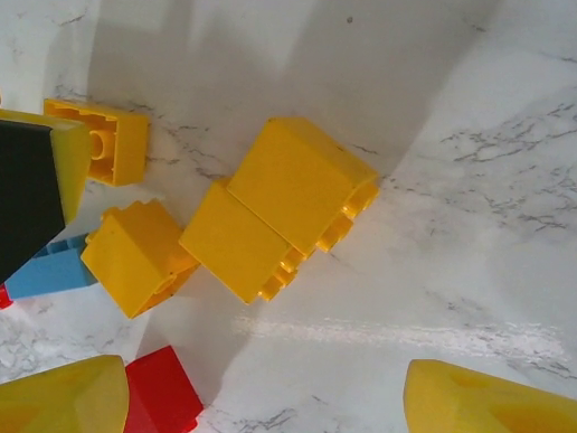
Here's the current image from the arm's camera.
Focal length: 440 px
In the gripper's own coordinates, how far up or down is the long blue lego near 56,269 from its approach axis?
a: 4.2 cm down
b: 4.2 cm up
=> a: 4.2 cm down
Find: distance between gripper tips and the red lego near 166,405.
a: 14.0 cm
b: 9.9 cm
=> a: 14.0 cm
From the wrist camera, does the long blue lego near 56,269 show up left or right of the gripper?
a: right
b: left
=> b: left
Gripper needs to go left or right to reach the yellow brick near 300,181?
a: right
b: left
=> a: right
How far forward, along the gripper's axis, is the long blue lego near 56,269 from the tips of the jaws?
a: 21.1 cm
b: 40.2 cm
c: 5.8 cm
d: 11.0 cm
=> d: 11.0 cm
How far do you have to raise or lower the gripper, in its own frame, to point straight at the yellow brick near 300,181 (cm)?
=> 1.9 cm up
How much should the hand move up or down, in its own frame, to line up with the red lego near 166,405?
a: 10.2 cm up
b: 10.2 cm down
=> b: 10.2 cm down
